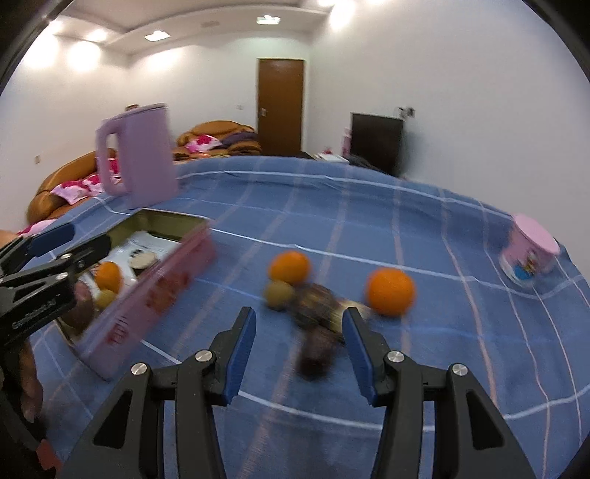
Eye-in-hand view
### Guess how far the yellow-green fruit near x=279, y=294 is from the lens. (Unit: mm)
192

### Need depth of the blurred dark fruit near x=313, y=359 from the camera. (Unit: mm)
129

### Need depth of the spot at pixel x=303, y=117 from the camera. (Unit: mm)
3830

